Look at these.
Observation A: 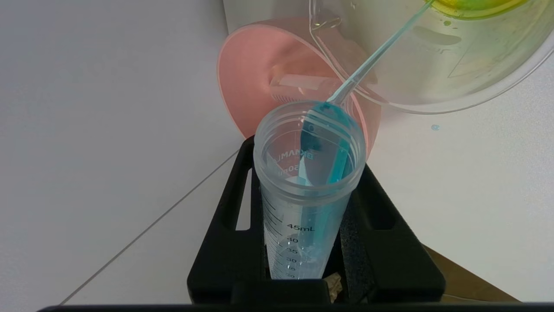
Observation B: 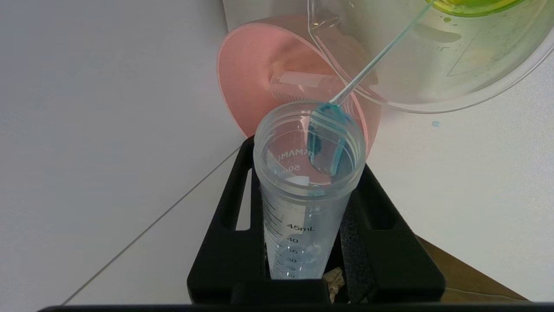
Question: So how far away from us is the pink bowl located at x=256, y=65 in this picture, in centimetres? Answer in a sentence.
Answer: I'd say 26.8 cm.

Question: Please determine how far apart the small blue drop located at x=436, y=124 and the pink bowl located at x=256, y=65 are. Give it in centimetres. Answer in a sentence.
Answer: My estimate is 16.9 cm.

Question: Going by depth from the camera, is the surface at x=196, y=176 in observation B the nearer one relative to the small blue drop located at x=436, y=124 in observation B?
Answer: no

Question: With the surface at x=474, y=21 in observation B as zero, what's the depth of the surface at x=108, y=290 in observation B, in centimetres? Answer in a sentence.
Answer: It's 20.2 cm farther away.

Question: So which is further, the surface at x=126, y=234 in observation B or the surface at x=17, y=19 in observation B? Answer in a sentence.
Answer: The farther one is the surface at x=126, y=234 in observation B.

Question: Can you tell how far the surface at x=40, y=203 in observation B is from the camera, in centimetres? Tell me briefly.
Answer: Close to 24.3 cm.

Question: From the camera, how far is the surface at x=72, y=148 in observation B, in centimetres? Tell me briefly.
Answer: Close to 24.3 cm.

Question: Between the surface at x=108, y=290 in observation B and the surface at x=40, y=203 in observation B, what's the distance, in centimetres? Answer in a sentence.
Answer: I get 17.8 cm.

